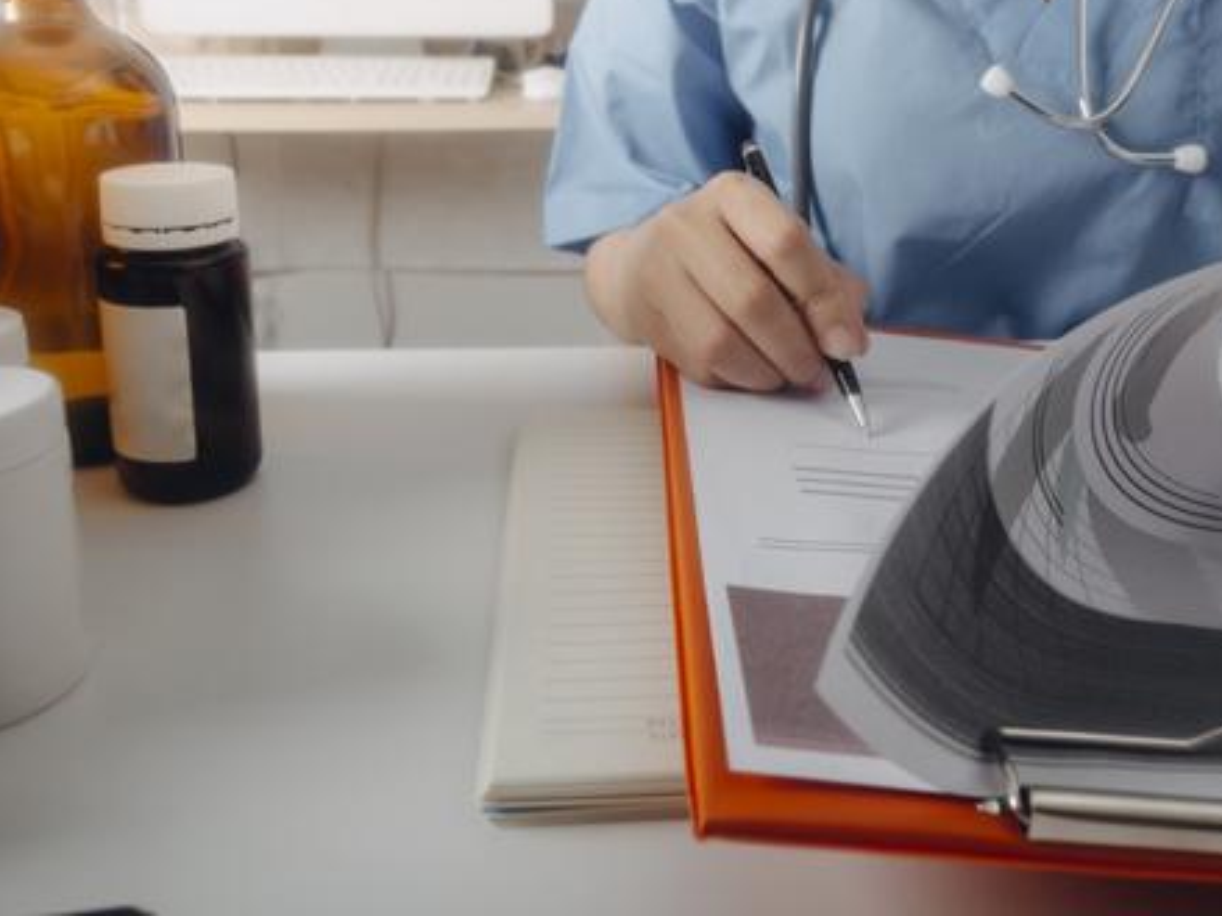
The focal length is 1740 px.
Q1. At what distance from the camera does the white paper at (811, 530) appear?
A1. approx. 46.9cm

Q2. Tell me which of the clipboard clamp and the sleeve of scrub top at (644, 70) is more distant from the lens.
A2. the sleeve of scrub top

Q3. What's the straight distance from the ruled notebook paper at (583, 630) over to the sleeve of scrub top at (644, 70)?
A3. approx. 38.7cm

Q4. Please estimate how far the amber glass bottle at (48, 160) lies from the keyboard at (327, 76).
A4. approx. 91.0cm

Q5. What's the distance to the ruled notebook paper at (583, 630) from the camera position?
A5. approx. 49.3cm

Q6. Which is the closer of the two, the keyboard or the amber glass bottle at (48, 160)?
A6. the amber glass bottle

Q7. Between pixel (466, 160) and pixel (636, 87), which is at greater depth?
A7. pixel (466, 160)

